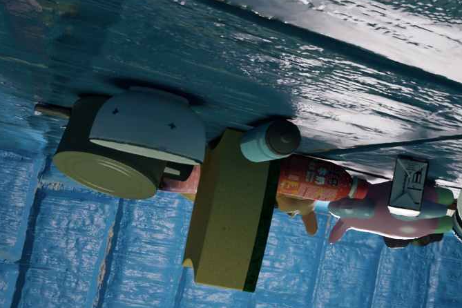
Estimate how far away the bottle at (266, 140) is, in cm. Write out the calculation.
Edge pixels: (241, 151), (299, 131)
Physical size ≈ 6.7 cm
Size in the image = √((299 - 241)² + (151 - 131)²) = 61 px
Focal length ≈ 630 px
Distance = focal length · physical size / size in the image = 630 · 6.7 / 61 = 69.2 cm
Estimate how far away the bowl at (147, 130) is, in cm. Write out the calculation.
Edge pixels: (94, 117), (206, 142)
Physical size ≈ 11.5 cm
Size in the image = √((206 - 94)² + (142 - 117)²) = 115 px
Distance = focal length · physical size / size in the image = 630 · 11.5 / 115 = 63.0 cm
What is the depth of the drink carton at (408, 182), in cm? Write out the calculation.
Edge pixels: (413, 156), (403, 216)
Physical size ≈ 7.6 cm
Size in the image = √((413 - 403)² + (216 - 156)²) = 61 px
Distance = focal length · physical size / size in the image = 630 · 7.6 / 61 = 78.5 cm
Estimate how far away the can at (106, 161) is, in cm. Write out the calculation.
Edge pixels: (65, 129), (165, 167)
Physical size ≈ 13.0 cm
Size in the image = √((165 - 65)² + (167 - 129)²) = 107 px
Distance = focal length · physical size / size in the image = 630 · 13.0 / 107 = 76.5 cm
